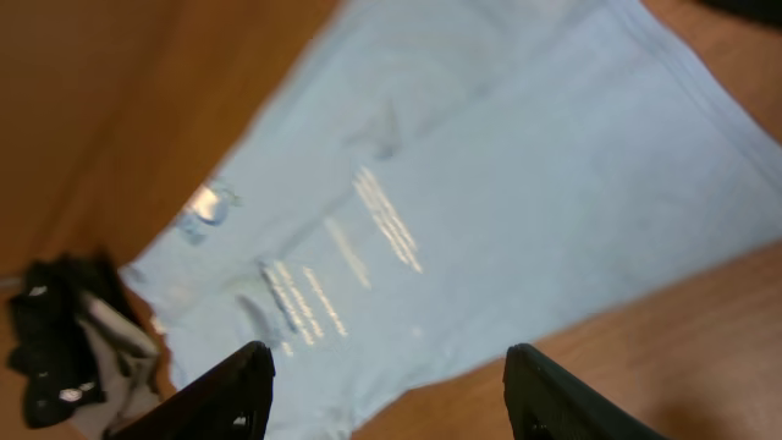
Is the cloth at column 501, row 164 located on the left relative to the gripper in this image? no
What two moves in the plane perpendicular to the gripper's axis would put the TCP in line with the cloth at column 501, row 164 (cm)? 9.4 centimetres to the right; 2.5 centimetres down
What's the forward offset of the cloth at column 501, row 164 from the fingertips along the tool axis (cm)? 24.8 centimetres
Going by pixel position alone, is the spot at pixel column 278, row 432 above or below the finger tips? below
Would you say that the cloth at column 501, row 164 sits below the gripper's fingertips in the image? no
